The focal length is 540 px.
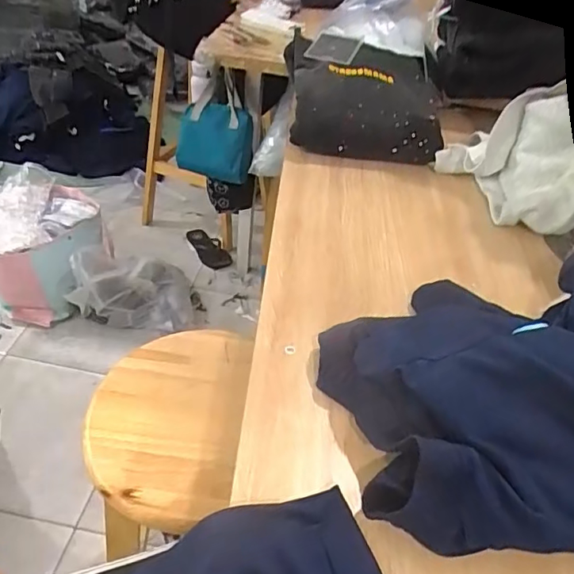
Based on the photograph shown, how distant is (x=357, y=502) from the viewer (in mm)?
458

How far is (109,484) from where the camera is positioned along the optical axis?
61.2 centimetres

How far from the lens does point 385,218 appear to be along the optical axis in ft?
2.688

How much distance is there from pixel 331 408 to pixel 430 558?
0.515ft

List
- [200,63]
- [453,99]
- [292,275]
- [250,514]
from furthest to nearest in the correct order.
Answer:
[200,63] > [453,99] > [292,275] > [250,514]

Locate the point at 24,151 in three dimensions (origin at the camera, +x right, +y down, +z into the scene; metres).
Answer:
(-1.058, -0.549, 2.175)

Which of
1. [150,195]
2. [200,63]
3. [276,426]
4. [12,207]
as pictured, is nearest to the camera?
[276,426]

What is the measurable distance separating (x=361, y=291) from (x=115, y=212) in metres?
1.528

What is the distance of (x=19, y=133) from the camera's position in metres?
2.115

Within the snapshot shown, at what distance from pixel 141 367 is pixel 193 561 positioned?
0.370 metres

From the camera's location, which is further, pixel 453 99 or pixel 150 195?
pixel 150 195

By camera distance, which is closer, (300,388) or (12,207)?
(300,388)

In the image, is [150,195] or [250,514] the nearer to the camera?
[250,514]

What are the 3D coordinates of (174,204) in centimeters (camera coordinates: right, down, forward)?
(-42.7, -31.5, 205.0)

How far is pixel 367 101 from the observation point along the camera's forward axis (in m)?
0.897

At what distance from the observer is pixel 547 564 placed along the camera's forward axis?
0.432 meters

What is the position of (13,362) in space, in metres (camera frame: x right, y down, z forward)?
(-0.761, 0.211, 1.502)

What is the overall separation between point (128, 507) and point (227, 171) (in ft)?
3.339

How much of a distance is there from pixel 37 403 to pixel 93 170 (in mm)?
1146

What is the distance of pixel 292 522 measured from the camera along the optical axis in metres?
0.433

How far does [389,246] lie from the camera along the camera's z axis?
0.758 meters

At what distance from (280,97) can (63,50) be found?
4.441ft

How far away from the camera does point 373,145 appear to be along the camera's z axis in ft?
2.913
